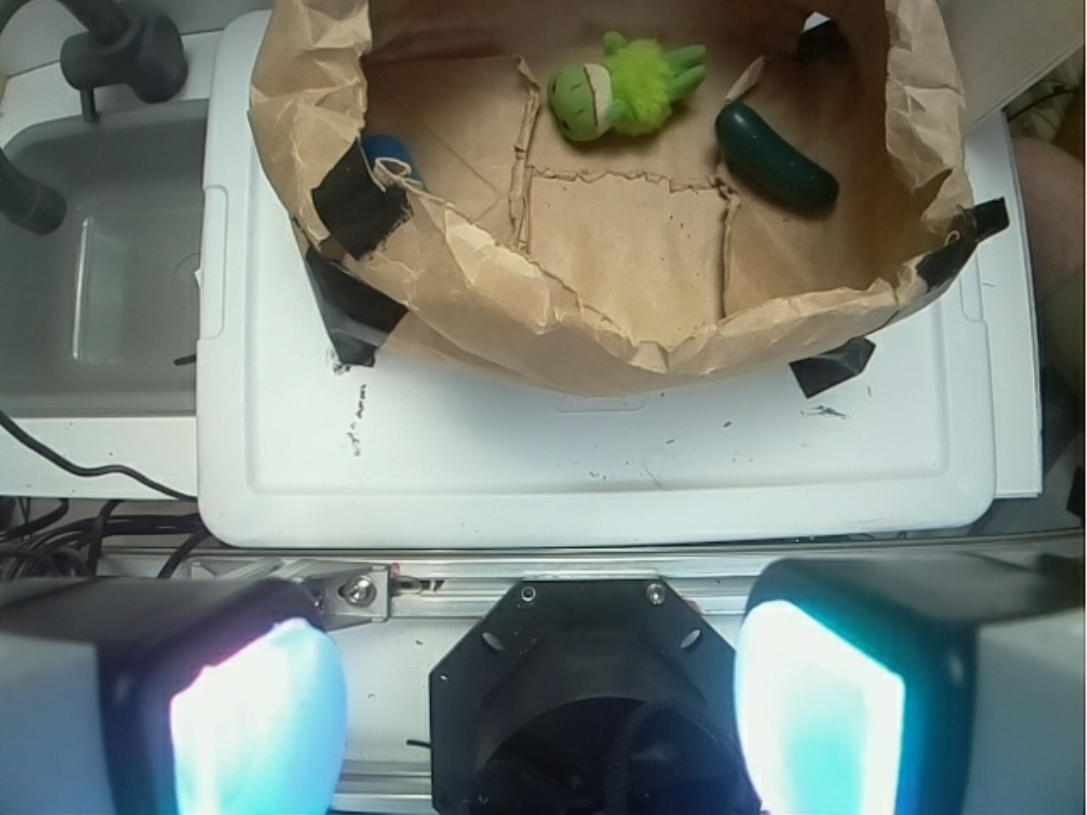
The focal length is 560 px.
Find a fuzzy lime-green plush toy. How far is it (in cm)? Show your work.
Pixel: (629, 92)
Edges: (550, 91), (705, 75)
Apparent size = sqrt((705 - 550)**2 + (91 - 75)**2) = 156 px
Physical size ~ 7.6 cm
Distance from the camera = focal length * physical size / apparent size = 560 * 7.6 / 156 = 27.3 cm
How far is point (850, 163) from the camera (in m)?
0.27
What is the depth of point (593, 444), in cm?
27.9
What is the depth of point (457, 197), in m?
0.28
